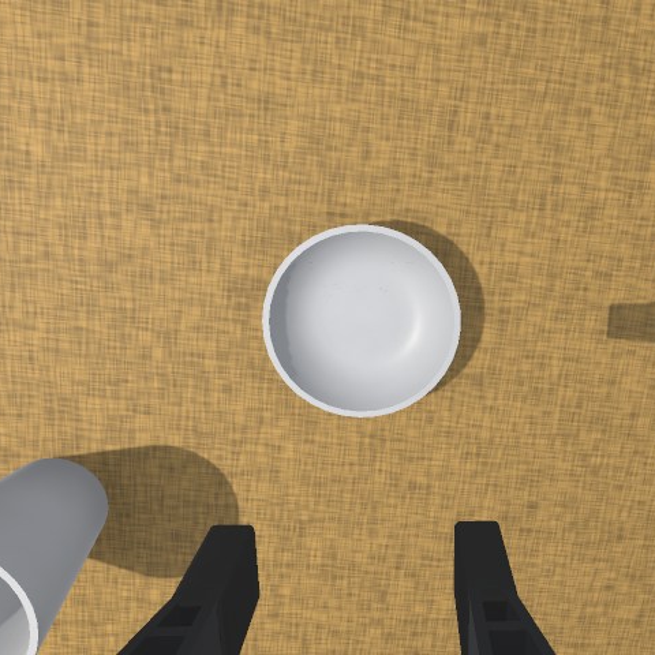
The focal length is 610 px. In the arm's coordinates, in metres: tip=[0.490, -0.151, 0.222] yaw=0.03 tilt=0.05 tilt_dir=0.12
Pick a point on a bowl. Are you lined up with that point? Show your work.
Bowl: at (360, 321)
Spot straight below the gripper: (365, 322)
Gap right in the picture: about -0.002 m
Gap up in the picture: about 0.000 m
Picture right, in the arm's axes = (cos(yaw), sin(yaw)) = (cos(0.03), sin(0.03)) = (1.000, 0.030)
Picture up, in the arm's axes = (-sin(yaw), cos(yaw)) = (-0.030, 1.000)
Move = gap right * picture right + gap up * picture up = -0.002 * (1.000, 0.030) + 0.000 * (-0.030, 1.000) = (-0.002, 0.000) m
Goal = tip + move = (0.490, -0.151) + (-0.002, 0.000) = (0.488, -0.151) m
Distance to move = sqrt((-0.002)^2 + 0.000^2) = 0.002 m
Lined up (within 0.02 m)? 0.002 < 0.02, so yes
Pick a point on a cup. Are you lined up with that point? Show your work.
Cup: at (30, 550)
Spot straight below the gripper: (365, 322)
Gap right in the picture: about -0.133 m
Gap up in the picture: about -0.073 m
Picture right, in the arm's axes = (cos(yaw), sin(yaw)) = (cos(0.03), sin(0.03)) = (1.000, 0.030)
Picture up, in the arm's axes = (-sin(yaw), cos(yaw)) = (-0.030, 1.000)
Move = gap right * picture right + gap up * picture up = -0.133 * (1.000, 0.030) + (-0.073) * (-0.030, 1.000) = (-0.131, -0.077) m
Goal = tip + move = (0.490, -0.151) + (-0.131, -0.077) = (0.359, -0.228) m
Distance to move = sqrt((-0.131)^2 + (-0.077)^2) = 0.152 m
Lined up (within 0.02 m)? 0.152 >= 0.02, so no
